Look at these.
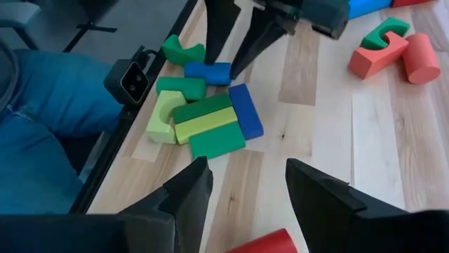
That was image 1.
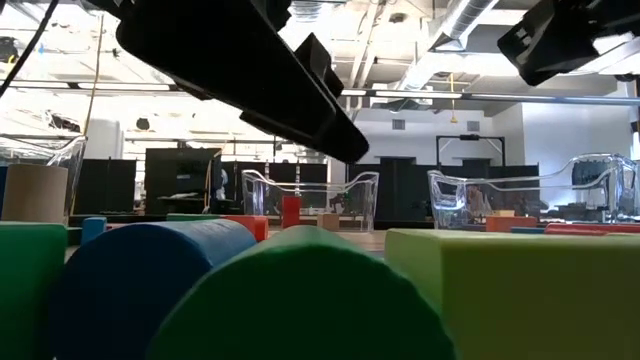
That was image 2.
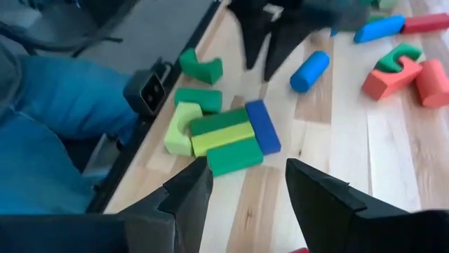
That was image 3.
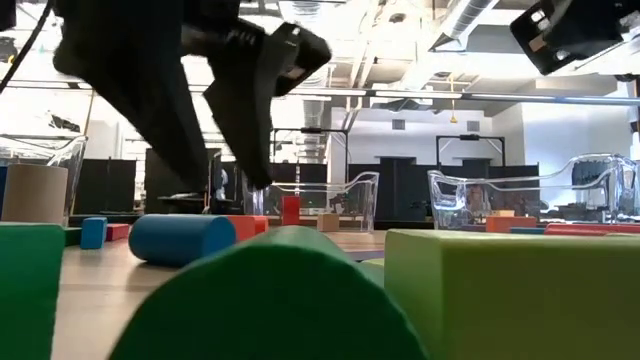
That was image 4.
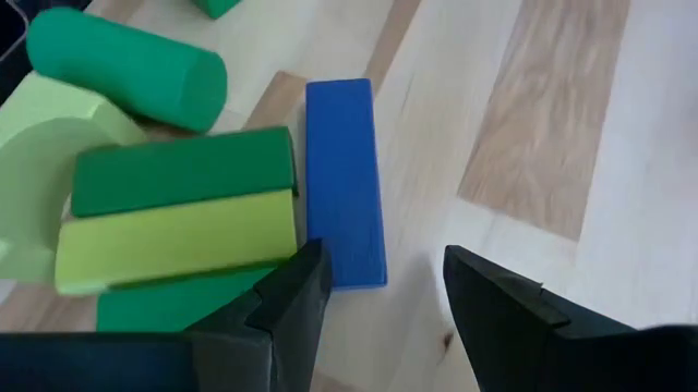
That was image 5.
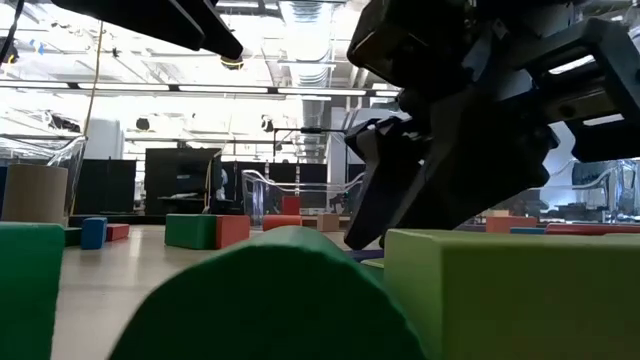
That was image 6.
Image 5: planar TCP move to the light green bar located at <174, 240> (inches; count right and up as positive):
[-2.5, 0.3]
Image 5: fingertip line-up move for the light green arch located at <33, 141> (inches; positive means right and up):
[-4.4, 1.3]
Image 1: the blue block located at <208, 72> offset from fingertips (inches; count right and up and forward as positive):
[-1.5, 0.7, 8.5]
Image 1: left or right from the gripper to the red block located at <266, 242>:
right
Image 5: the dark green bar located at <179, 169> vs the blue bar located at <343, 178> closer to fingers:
blue bar
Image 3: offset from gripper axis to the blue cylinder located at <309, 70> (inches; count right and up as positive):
[3.9, 0.8]
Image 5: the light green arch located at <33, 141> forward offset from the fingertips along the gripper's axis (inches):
0.5
